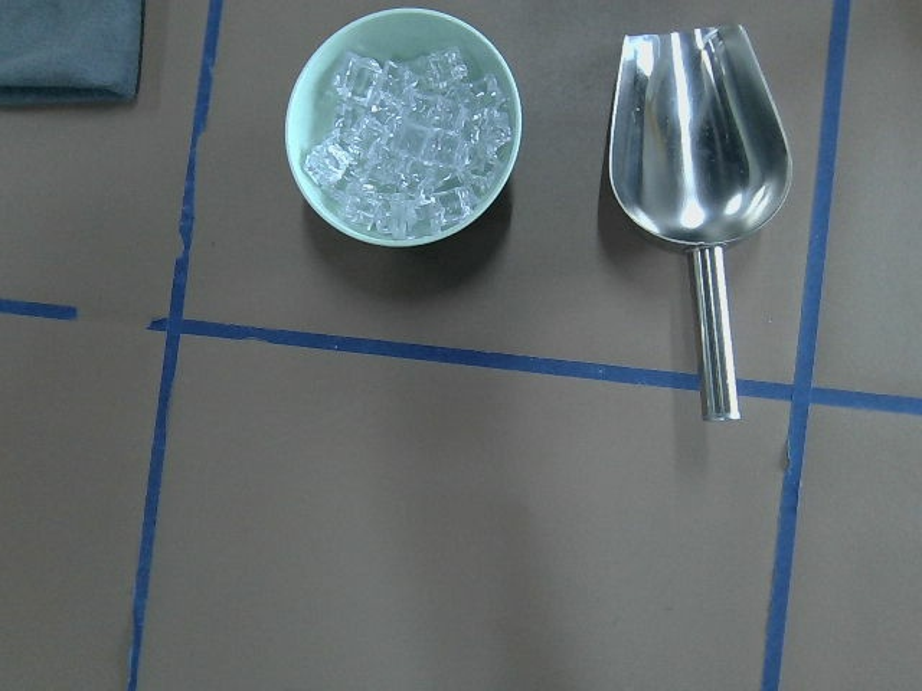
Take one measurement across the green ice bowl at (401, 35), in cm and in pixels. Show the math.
Real size ≈ 13.4 cm
Edges: (285, 127), (520, 127)
Apparent size = 520 - 285 = 235 px
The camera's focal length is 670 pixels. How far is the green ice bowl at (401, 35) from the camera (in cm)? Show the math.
Distance = focal length * real size / apparent size = 670 * 13.4 / 235 = 38.2 cm
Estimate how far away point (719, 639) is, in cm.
39.8
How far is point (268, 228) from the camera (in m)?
0.441
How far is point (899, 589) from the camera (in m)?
0.387
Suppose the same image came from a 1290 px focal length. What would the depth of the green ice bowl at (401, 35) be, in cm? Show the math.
Distance = focal length * real size / apparent size = 1290 * 13.4 / 235 = 73.6 cm
